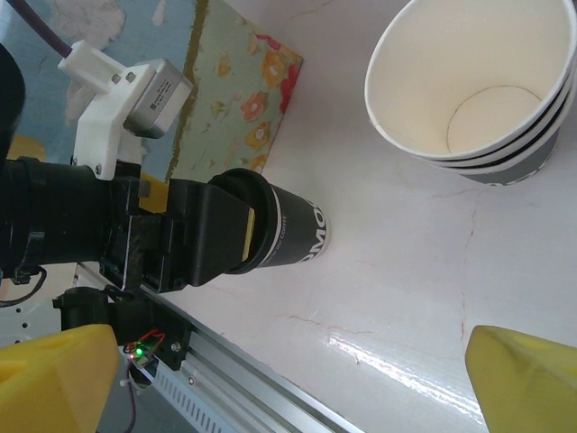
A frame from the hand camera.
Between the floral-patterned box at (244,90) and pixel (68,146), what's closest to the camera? Pixel (68,146)
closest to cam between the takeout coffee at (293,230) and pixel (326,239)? The takeout coffee at (293,230)
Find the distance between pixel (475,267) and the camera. Around 27.4 centimeters
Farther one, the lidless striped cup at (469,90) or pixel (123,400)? Pixel (123,400)
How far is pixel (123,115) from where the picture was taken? Around 18.8 centimeters
